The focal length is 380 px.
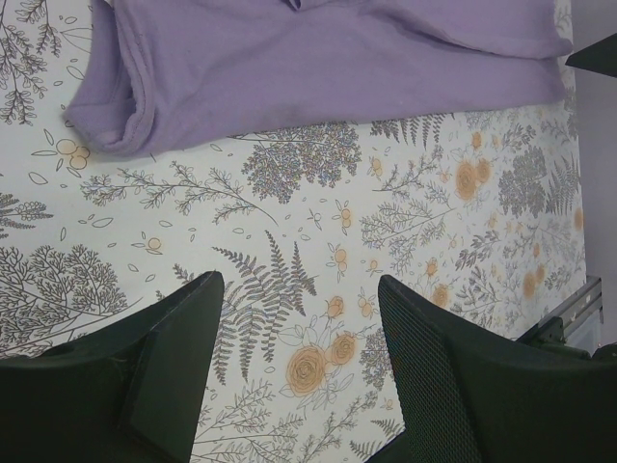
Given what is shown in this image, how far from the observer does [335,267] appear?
0.324 m

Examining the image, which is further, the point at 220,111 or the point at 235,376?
the point at 235,376

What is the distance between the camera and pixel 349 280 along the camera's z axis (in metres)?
0.334

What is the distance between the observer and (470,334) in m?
0.085

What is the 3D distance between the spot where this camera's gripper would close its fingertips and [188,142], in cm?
13.8

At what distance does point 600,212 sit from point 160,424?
2.716 feet

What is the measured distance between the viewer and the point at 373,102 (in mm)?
333

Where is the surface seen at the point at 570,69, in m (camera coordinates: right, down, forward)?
(0.449, -0.275, 0.623)

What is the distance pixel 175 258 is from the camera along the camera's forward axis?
244mm

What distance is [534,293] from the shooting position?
1.827 ft

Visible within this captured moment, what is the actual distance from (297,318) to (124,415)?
0.771 feet

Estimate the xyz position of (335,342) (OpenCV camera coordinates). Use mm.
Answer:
(29, 93, 325)

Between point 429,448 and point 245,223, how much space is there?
0.206 meters

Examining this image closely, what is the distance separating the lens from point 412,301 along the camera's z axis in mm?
109

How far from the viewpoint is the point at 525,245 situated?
53.7 centimetres

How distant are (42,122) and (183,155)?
0.077 meters

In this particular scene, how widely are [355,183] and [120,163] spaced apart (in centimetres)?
19.2

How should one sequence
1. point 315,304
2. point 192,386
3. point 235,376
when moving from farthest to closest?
point 315,304 > point 235,376 > point 192,386

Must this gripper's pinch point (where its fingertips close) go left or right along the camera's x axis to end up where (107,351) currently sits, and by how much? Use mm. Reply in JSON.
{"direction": "left", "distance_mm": 36}

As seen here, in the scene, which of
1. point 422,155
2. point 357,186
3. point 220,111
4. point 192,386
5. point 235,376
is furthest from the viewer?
point 422,155

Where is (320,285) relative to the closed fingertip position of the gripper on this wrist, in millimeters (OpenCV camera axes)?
(18, 24, 166)

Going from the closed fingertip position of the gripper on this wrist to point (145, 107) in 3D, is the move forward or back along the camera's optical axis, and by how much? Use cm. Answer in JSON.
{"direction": "forward", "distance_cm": 5.4}

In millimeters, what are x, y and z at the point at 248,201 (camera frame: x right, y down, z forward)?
(-38, -24, 274)

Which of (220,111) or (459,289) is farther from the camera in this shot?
(459,289)

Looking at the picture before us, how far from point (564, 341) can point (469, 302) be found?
0.960ft

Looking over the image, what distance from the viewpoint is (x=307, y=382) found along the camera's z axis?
0.308 m
